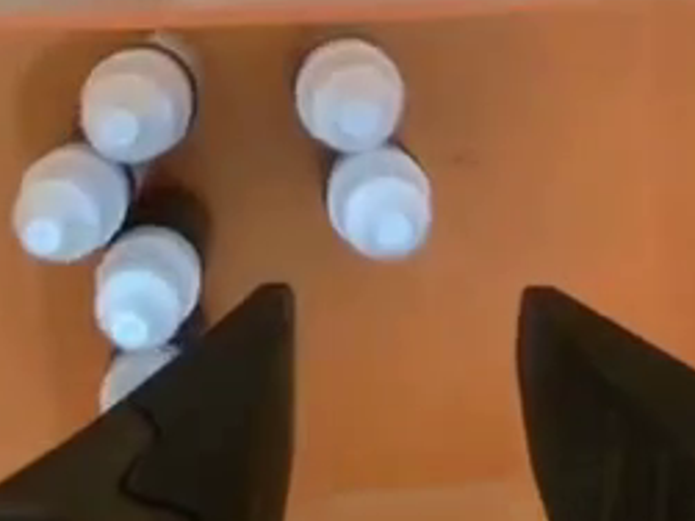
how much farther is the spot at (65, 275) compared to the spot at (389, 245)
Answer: Roughly 3.5 cm.
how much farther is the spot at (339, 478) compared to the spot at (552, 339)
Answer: Roughly 11.5 cm.
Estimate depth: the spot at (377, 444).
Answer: Roughly 20.6 cm.
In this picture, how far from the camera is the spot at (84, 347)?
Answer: Roughly 19.2 cm.
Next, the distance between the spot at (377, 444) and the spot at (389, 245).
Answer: Roughly 7.1 cm.
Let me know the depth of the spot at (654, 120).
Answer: Roughly 18.5 cm.
